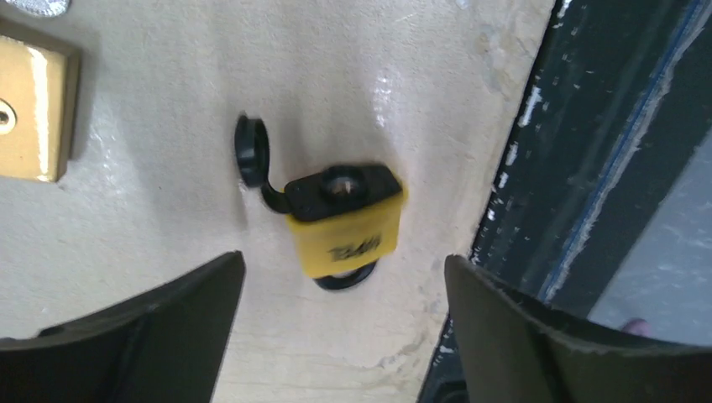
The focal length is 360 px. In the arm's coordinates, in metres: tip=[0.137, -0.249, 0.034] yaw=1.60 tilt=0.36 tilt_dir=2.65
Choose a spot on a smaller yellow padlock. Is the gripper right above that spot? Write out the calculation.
Smaller yellow padlock: pixel (339, 203)
Spot straight below the gripper: (340, 257)
Gap right in the image ≈ 0.001 m
Gap up in the image ≈ 0.023 m
Image right, in the arm's axes = (cos(yaw), sin(yaw)) = (cos(1.60), sin(1.60)) = (-0.029, 1.000)
Image up, in the arm's axes = (-sin(yaw), cos(yaw)) = (-1.000, -0.029)
Move = gap right × image right + gap up × image up = 0.001 × (-0.029, 1.000) + 0.023 × (-1.000, -0.029) = (-0.023, 0.000) m
Goal = tip + move = (0.137, -0.249) + (-0.023, 0.000) = (0.114, -0.249) m
Distance to move = √((-0.023)² + 0.000²) = 0.023 m
Lined up (within 0.02 m)? 0.023 ≥ 0.02, so no
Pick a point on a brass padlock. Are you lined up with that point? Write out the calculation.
Brass padlock: pixel (38, 59)
Spot straight below the gripper: (340, 257)
Gap right in the image ≈ -0.086 m
Gap up in the image ≈ 0.079 m
Image right, in the arm's axes = (cos(yaw), sin(yaw)) = (cos(1.60), sin(1.60)) = (-0.029, 1.000)
Image up, in the arm's axes = (-sin(yaw), cos(yaw)) = (-1.000, -0.029)
Move = gap right × image right + gap up × image up = -0.086 × (-0.029, 1.000) + 0.079 × (-1.000, -0.029) = (-0.077, -0.088) m
Goal = tip + move = (0.137, -0.249) + (-0.077, -0.088) = (0.060, -0.337) m
Distance to move = √((-0.077)² + (-0.088)²) = 0.117 m
Lined up (within 0.02 m)? 0.117 ≥ 0.02, so no
